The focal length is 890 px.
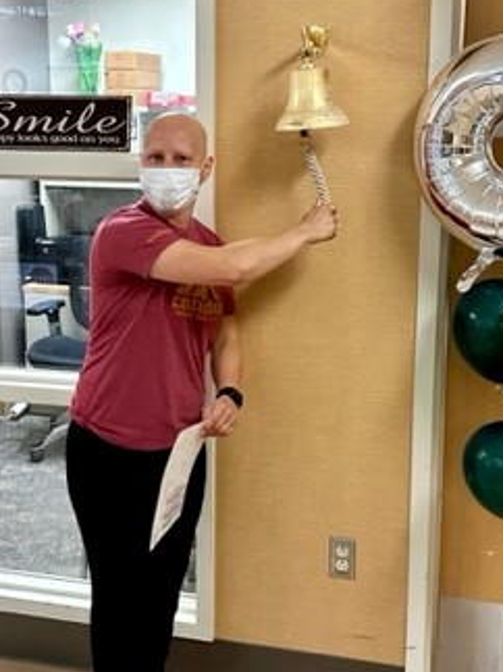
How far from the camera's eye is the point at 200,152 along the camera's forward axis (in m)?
2.06

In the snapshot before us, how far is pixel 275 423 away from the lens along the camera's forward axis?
2.42 metres

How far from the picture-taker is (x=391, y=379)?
91.6 inches

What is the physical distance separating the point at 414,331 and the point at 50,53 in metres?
1.29

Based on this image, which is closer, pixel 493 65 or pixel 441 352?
pixel 493 65

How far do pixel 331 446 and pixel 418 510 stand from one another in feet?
0.91

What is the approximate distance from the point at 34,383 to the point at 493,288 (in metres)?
1.34

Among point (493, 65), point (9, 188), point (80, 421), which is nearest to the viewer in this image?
point (493, 65)

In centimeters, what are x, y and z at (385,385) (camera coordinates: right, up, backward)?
(35, -13, -233)

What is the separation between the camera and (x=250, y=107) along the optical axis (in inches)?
89.3

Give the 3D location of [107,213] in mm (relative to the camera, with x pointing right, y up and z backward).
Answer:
(-421, 358, -2564)

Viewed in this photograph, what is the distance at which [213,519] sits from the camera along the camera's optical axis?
251cm

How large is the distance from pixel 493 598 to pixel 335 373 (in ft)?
2.62

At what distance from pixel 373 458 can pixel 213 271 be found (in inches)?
29.6

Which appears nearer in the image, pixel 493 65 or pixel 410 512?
pixel 493 65

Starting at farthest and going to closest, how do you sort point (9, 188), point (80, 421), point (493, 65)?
point (9, 188), point (80, 421), point (493, 65)

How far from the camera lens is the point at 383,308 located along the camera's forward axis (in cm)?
229

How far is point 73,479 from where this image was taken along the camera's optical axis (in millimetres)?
2185

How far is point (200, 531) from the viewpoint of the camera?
2512 millimetres

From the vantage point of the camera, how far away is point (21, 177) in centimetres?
250

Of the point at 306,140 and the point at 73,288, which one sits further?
the point at 73,288

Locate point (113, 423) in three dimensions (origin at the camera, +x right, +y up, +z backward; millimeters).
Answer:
(-329, -206, -2119)

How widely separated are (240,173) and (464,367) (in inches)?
31.4
